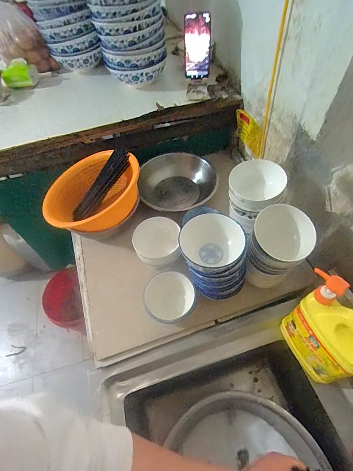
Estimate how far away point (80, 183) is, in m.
0.67
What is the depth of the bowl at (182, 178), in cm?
83.2
